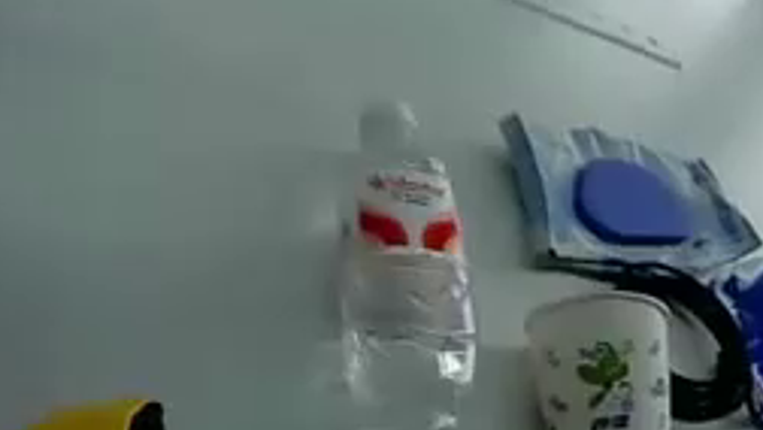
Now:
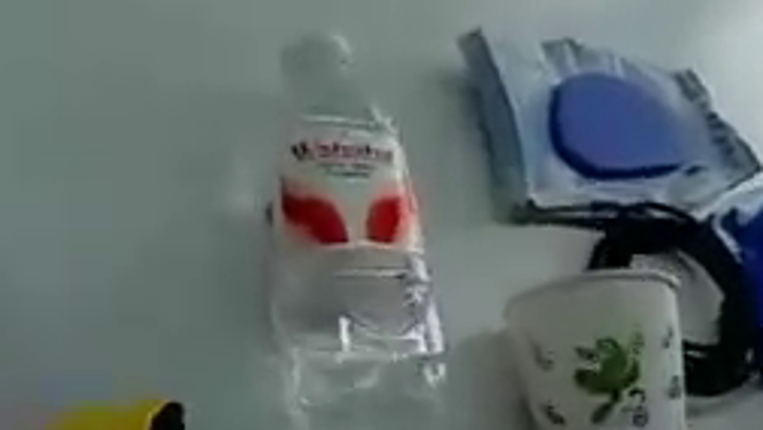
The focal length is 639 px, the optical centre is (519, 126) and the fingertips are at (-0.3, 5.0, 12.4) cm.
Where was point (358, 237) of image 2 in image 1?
[416, 244]
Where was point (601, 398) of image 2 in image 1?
[596, 388]
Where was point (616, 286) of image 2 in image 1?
[613, 302]
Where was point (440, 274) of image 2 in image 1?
[476, 286]
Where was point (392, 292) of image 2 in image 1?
[438, 287]
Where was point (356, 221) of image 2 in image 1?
[415, 232]
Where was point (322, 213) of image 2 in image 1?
[389, 225]
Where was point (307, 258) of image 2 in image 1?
[373, 259]
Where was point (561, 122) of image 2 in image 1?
[584, 195]
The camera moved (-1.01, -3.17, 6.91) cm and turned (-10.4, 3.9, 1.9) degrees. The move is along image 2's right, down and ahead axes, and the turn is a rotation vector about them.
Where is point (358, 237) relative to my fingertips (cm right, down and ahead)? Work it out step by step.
Match in image 1: (416, 244)
Lens distortion: small
Without the rotation = (416, 244) rotated by (10.4, -3.9, -1.9) degrees = (375, 131)
Disparity in y = 131 - 237 = -106 px
Pixels from centre = 131 - 126 = 5 px
Depth = (focal length * move down - pixels from centre * move ahead) / disparity = (639 * (-3.17) - 5 * 6.91) / (-106) = (-2025.63 - 34.55) / (-106) = -2060.18 / (-106) = 19.4 cm
Right of the camera ~ -5.0 cm
Down from the camera ~ 3.5 cm
From the fingertips = (right, down, depth) - fingertips = (-5.0, 3.5, 19.4) - (-0.3, 5.0, 12.4) = (-4.7, -1.5, 7.0) cm
Between the fingers? no
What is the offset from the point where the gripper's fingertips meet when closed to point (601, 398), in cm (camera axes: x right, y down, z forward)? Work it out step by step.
Match in image 1: (596, 388)
Lens distortion: large, but it mostly cancels out here
Without the rotation = (596, 388) rotated by (10.4, -3.9, -1.9) degrees = (555, 258)
Disparity in y = 258 - 398 = -140 px
Pixels from centre = 258 - 126 = 132 px
Depth = (focal length * move down - pixels from centre * move ahead) / disparity = (639 * (-3.17) - 132 * 6.91) / (-140) = (-2025.63 - 912.12) / (-140) = -2937.75 / (-140) = 21.0 cm
Right of the camera ~ 2.9 cm
Down from the camera ~ 9.6 cm
From the fingertips = (right, down, depth) - fingertips = (2.9, 9.6, 21.0) - (-0.3, 5.0, 12.4) = (3.2, 4.6, 8.6) cm
Between the fingers? no
